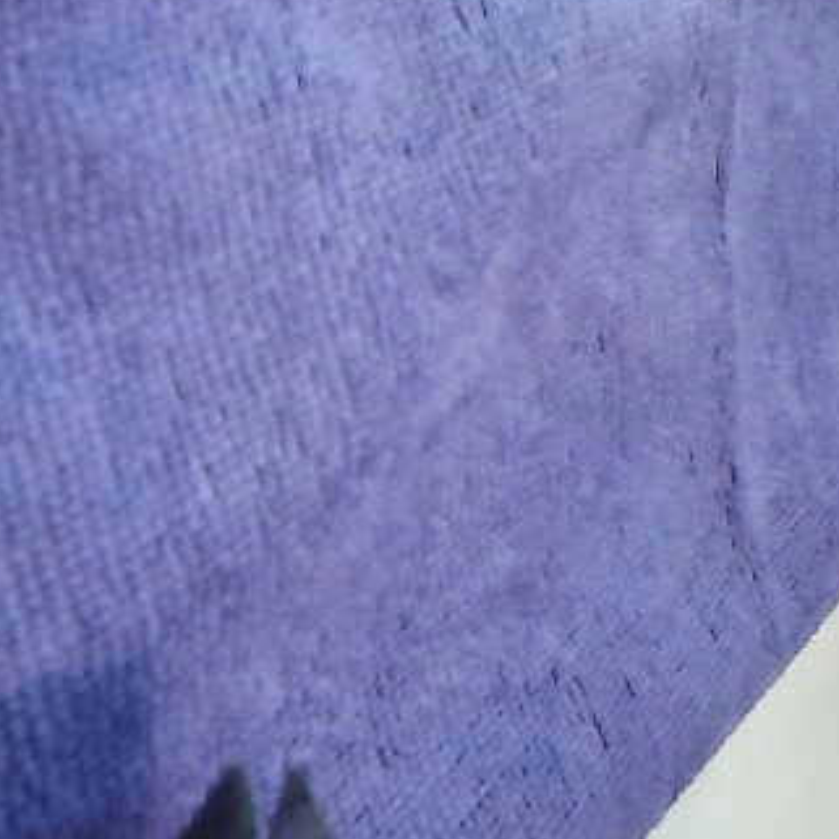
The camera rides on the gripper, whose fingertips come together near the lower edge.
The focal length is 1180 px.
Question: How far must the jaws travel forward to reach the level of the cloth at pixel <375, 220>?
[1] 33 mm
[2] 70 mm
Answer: 2

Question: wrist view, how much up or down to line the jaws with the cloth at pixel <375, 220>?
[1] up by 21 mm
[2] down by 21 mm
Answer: 1

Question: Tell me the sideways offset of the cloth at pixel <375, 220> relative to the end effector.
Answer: right by 8 mm

